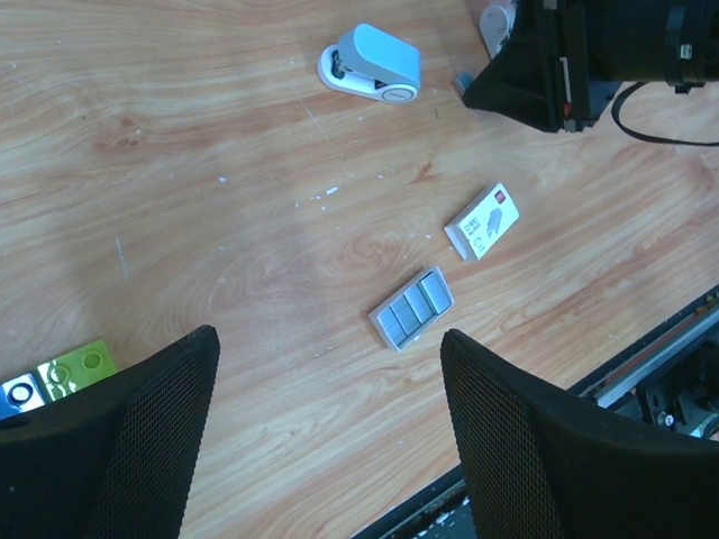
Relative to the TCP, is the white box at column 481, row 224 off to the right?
yes
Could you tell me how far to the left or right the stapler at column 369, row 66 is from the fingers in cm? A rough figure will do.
2 centimetres right
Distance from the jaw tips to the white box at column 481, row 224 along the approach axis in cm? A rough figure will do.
17 centimetres
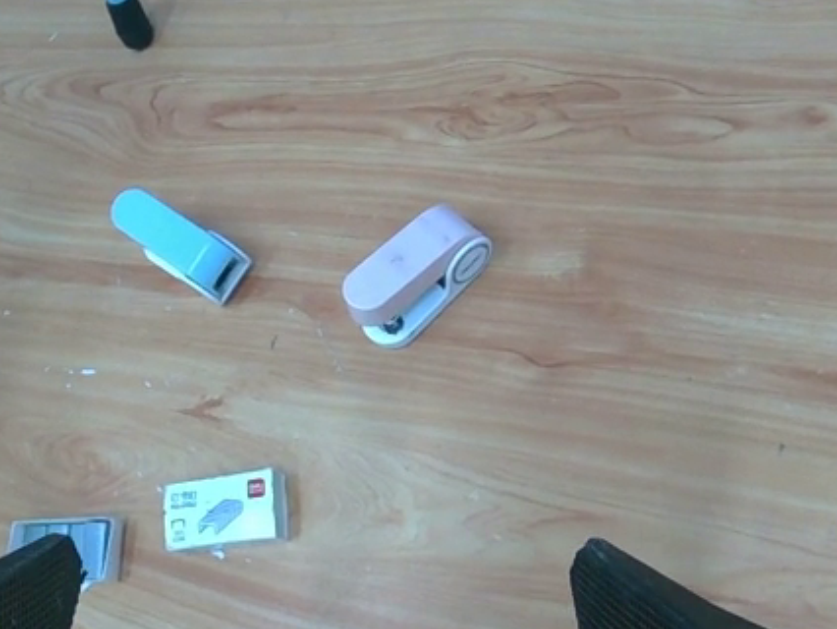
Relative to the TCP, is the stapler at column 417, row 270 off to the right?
yes
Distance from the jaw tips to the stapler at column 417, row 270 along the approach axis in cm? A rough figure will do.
20 centimetres
